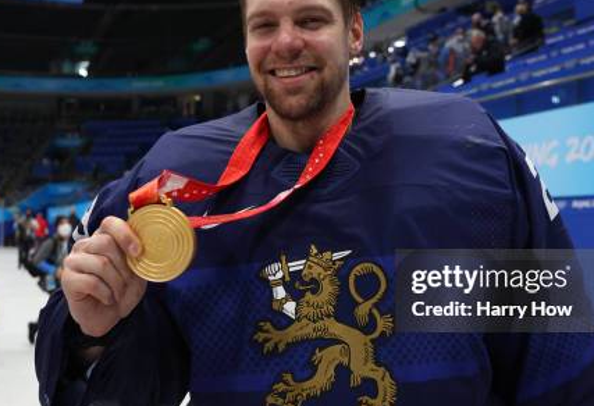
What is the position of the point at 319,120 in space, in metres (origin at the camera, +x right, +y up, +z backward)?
(0.04, 0.14, -1.18)

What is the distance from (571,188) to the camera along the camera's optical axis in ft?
15.1

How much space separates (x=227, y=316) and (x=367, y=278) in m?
0.24

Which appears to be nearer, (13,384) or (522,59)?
(13,384)

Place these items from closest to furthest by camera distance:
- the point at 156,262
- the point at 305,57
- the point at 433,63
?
the point at 156,262 < the point at 305,57 < the point at 433,63

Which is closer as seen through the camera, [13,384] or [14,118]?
[13,384]

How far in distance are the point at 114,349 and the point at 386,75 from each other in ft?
48.2

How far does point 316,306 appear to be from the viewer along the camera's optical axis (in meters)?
1.07

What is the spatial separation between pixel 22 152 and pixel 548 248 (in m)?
31.0

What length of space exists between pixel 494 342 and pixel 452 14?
1562 centimetres

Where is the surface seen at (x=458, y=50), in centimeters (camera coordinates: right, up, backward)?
(224, 211, -931)

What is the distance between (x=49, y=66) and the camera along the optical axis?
108 feet

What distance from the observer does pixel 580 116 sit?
4.48m

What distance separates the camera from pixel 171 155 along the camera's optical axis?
1.23 m

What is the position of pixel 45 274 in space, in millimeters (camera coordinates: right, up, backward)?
(-3005, -854, -8222)

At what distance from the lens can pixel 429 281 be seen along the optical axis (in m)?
1.10

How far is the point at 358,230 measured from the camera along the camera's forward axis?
1086 mm

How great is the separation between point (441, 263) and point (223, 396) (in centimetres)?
41

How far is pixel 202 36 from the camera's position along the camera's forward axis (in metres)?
31.1

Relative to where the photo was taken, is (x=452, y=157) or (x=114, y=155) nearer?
(x=452, y=157)

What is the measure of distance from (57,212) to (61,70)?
12.6 m

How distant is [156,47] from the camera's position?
105 feet

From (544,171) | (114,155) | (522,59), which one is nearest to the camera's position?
(544,171)
